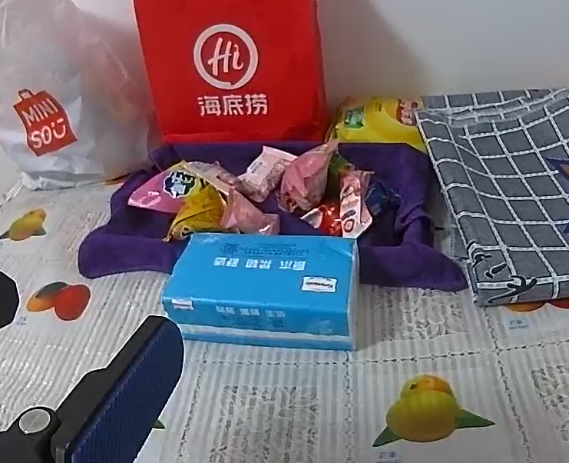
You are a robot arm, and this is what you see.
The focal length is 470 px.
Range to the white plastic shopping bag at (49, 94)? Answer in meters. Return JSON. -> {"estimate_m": 0.553}
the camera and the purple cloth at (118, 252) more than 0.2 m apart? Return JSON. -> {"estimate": true}
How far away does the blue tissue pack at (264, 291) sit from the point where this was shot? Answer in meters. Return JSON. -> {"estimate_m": 0.367}
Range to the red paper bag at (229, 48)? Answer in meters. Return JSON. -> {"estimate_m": 0.542}
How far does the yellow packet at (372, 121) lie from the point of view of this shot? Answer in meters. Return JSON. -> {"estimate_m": 0.601}
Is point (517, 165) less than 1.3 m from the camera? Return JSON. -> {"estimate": true}
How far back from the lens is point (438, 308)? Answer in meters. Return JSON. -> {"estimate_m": 0.397}
